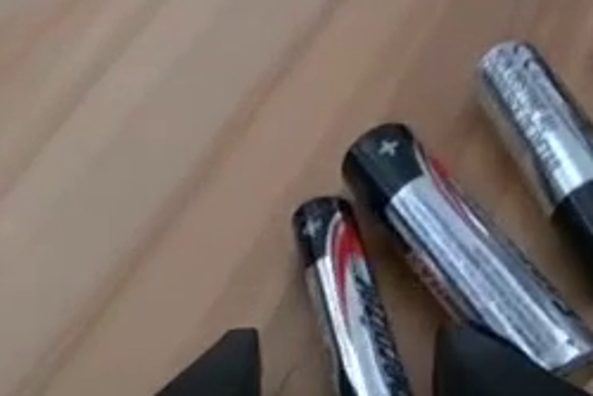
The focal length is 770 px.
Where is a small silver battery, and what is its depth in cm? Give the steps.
Pixel: (489, 288)
Opposite edges: (435, 292), (500, 232)
Size in pixels = √((500 - 435)² + (292 - 232)²) = 88 px
Physical size ≈ 1.3 cm
Depth = focal length · physical size / size in pixels = 770 · 1.3 / 88 = 11.4 cm
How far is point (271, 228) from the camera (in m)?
0.127
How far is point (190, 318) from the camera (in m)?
0.117
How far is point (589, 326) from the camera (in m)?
0.112
